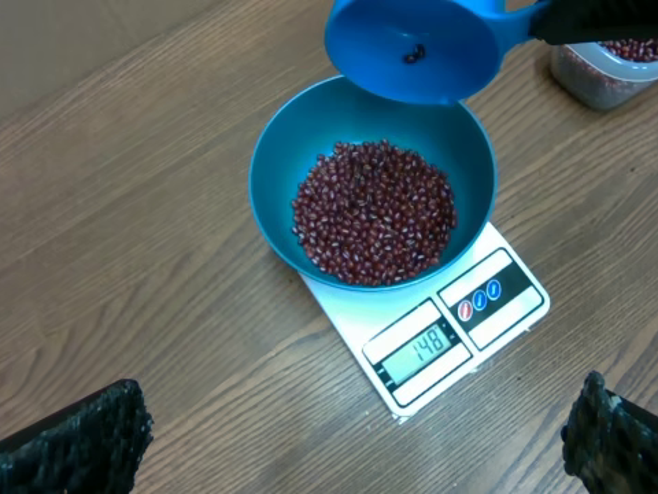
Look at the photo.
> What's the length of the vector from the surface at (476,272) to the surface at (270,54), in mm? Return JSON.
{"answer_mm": 320}
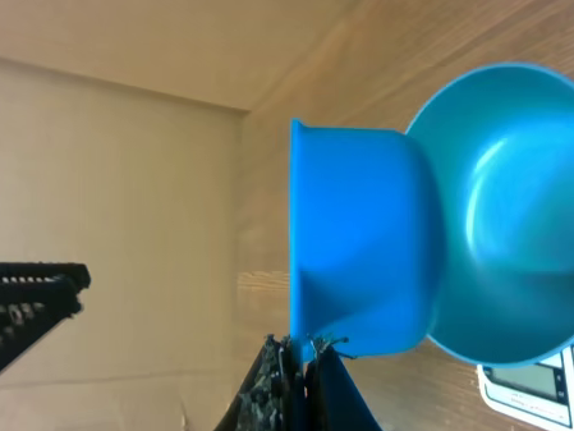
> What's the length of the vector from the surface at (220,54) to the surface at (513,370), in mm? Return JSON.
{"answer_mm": 624}
